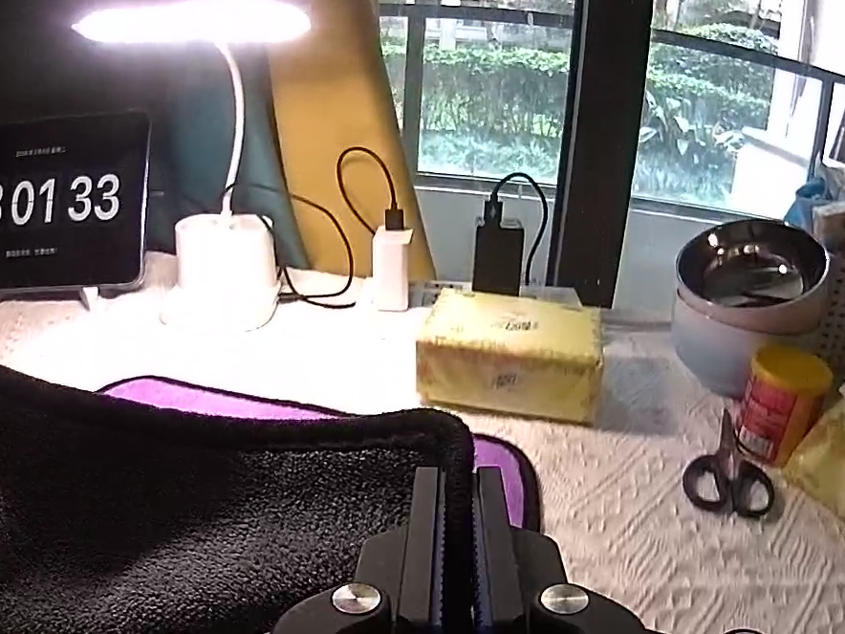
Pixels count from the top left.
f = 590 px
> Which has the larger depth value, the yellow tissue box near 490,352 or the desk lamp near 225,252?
desk lamp
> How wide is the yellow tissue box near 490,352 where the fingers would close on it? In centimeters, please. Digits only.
11.7
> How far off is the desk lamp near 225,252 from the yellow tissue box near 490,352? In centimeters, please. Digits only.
26.0
